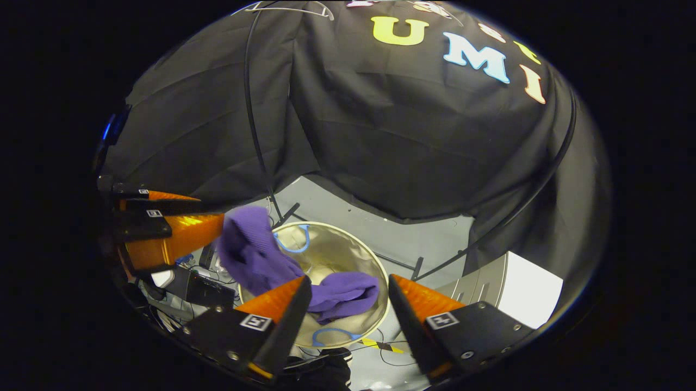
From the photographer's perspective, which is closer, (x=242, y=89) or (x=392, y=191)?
(x=242, y=89)

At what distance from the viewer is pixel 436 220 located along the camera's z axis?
1043mm

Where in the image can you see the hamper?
(375, 272)

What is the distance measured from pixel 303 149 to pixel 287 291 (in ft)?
3.266

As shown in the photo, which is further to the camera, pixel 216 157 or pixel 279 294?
pixel 216 157

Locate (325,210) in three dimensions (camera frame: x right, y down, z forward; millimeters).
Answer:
(-141, 78, 1040)

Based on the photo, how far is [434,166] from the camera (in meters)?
0.798

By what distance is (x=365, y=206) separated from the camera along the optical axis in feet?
3.586

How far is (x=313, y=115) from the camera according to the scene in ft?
2.612

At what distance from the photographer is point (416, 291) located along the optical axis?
0.323 feet

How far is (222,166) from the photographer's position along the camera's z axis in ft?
2.184

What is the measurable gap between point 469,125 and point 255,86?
3.372ft

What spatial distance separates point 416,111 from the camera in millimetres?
633

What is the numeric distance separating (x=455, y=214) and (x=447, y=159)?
1.551ft

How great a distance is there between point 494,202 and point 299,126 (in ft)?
4.152

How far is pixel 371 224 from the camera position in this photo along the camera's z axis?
1032 millimetres

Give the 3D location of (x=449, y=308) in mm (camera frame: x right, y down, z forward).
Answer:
(59, 72, 69)

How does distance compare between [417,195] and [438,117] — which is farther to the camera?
[417,195]
